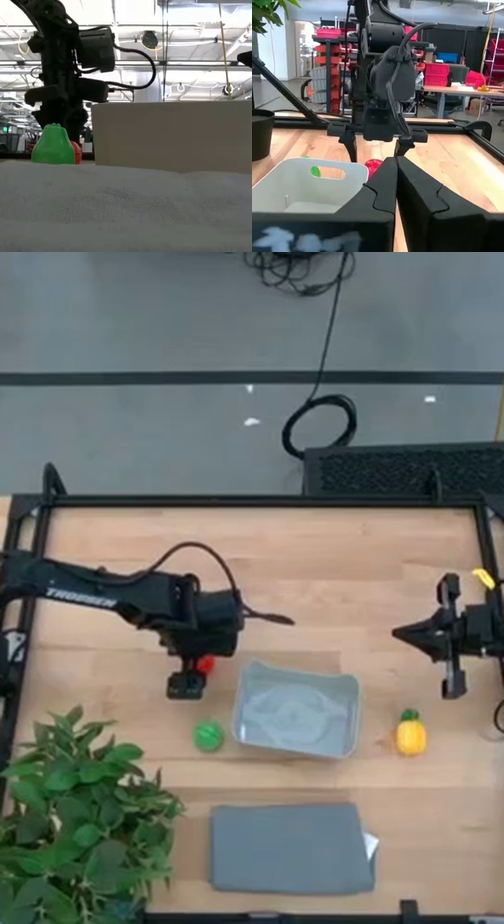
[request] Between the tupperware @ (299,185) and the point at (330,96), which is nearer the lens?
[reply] the tupperware @ (299,185)
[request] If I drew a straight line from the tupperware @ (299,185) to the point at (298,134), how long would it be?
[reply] roughly 0.30 m
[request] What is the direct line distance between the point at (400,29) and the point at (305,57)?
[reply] roughly 3.95 m
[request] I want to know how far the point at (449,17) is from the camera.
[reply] roughly 3.68 m
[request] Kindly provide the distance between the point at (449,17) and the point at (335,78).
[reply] roughly 2.60 m
